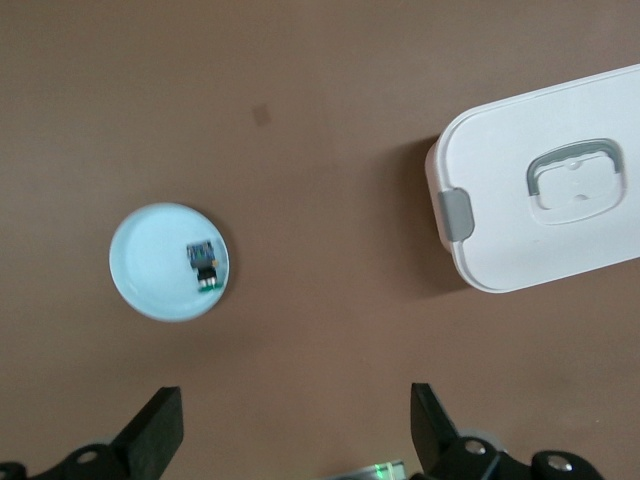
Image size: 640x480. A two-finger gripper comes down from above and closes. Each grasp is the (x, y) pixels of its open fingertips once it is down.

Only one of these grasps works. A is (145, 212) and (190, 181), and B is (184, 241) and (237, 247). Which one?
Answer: B

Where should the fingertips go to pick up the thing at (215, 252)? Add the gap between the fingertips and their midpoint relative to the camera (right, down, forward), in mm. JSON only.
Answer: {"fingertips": [[187, 259], [236, 264]], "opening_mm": 78, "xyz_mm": [-176, 28, 615]}

